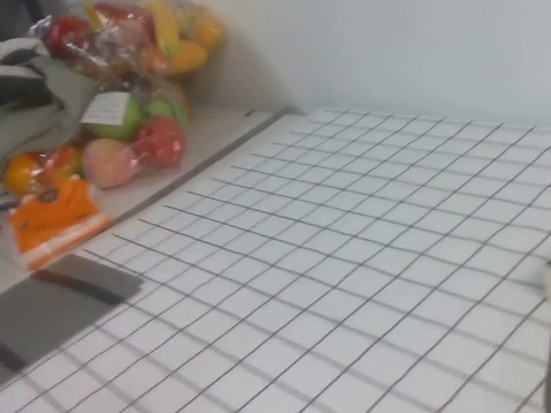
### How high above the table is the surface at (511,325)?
0.0 inches

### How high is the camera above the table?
14.5 inches

